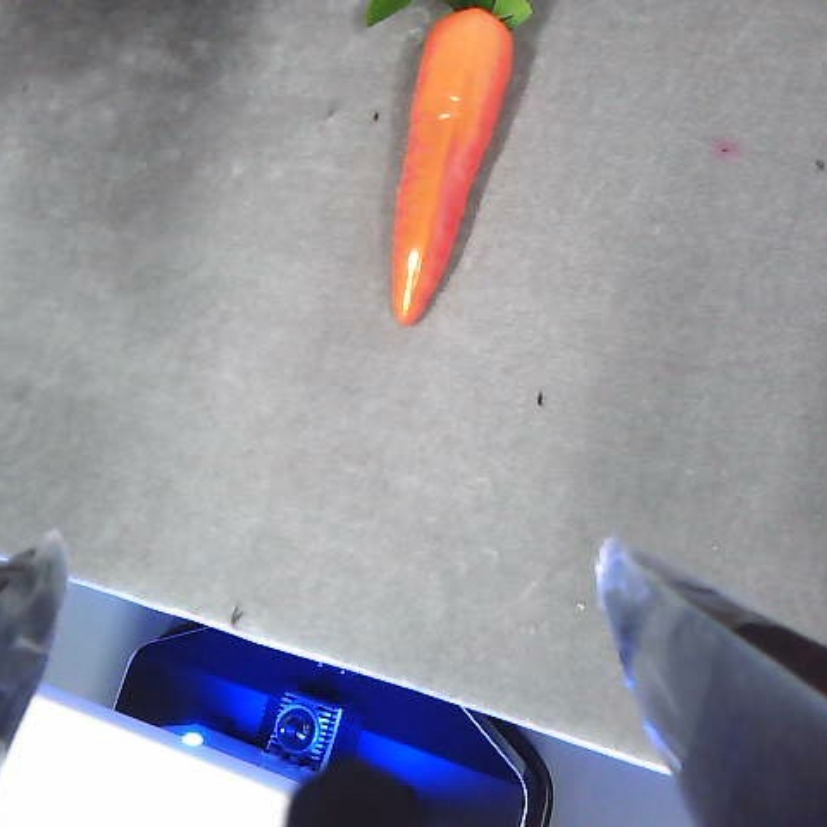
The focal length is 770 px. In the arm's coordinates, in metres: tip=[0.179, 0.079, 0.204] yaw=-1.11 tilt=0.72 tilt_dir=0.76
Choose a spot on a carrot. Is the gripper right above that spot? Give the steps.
Carrot: pixel (466, 73)
Spot straight below the gripper: (456, 619)
Error right in the picture ≈ 0.018 m
Error up in the picture ≈ 0.225 m
Picture right, in the arm's axes = (cos(yaw), sin(yaw)) = (cos(-1.11), sin(-1.11)) = (0.445, -0.896)
Picture up, in the arm's axes = (-sin(yaw), cos(yaw)) = (0.896, 0.445)
Move = error right × picture right + error up × picture up = 0.018 × (0.445, -0.896) + 0.225 × (0.896, 0.445) = (0.210, 0.084) m
New position = tip + move = (0.179, 0.079) + (0.210, 0.084) = (0.389, 0.163) m
Distance to move = √(0.210² + 0.084²) = 0.226 m
Lined up (within 0.02 m)? 0.226 ≥ 0.02, so no
